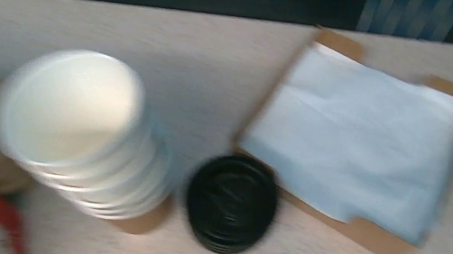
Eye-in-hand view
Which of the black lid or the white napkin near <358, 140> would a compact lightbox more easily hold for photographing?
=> the black lid
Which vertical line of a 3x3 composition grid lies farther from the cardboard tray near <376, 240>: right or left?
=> left
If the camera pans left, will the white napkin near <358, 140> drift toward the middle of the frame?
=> no
